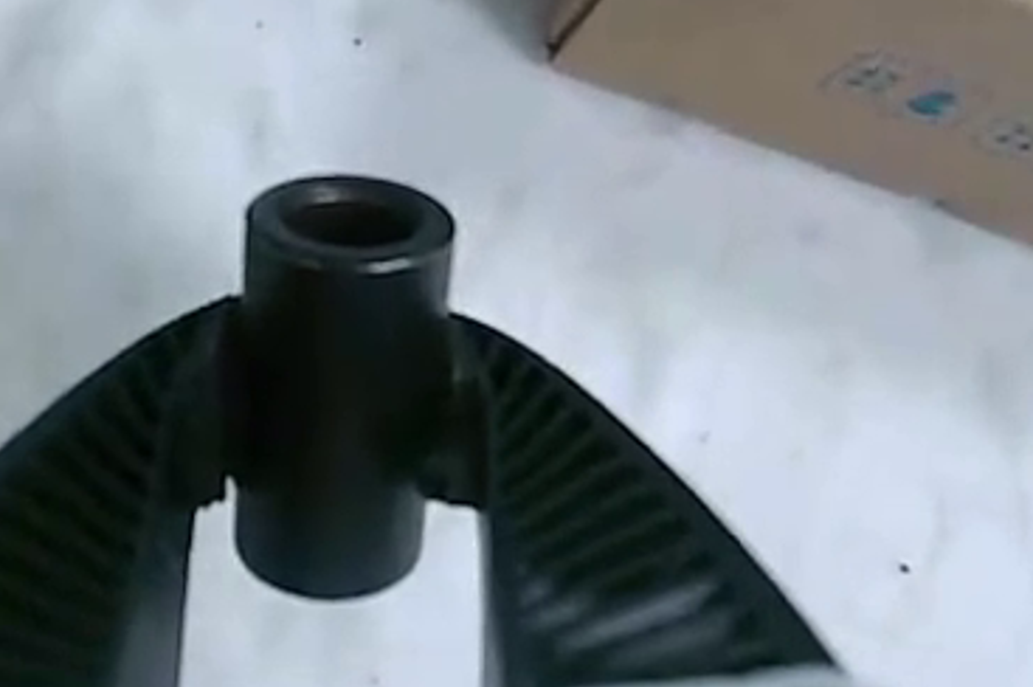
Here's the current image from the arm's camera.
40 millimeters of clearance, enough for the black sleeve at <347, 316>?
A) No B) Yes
B
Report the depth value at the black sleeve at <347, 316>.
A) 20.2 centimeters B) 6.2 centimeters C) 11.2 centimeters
C
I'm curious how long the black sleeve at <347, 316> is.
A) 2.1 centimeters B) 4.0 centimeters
B
